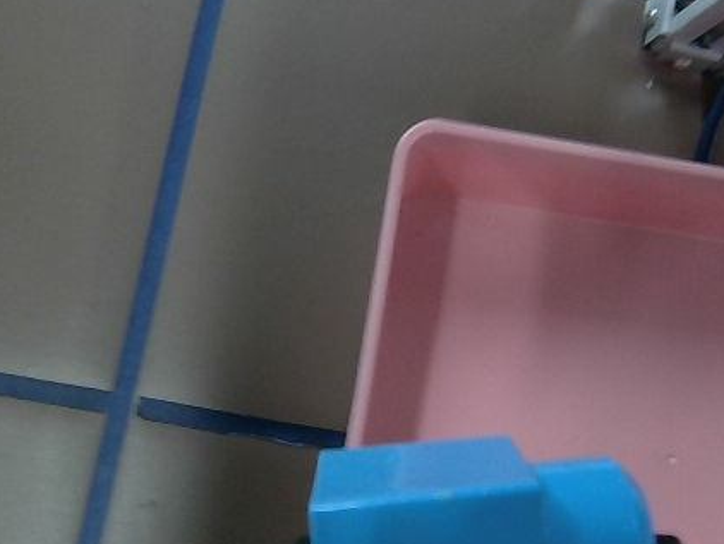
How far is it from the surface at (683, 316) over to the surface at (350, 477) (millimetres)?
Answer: roughly 303 millimetres
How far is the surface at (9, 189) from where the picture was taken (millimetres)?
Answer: roughly 377 millimetres
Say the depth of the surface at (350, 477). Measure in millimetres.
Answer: roughly 133 millimetres
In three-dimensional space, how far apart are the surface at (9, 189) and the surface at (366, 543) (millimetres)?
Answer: roughly 312 millimetres
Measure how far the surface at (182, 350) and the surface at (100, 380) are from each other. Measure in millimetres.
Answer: roughly 39 millimetres
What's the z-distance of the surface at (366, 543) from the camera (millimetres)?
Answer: roughly 121 millimetres
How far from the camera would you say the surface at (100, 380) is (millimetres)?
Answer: roughly 376 millimetres
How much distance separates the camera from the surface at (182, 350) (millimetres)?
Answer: roughly 378 millimetres
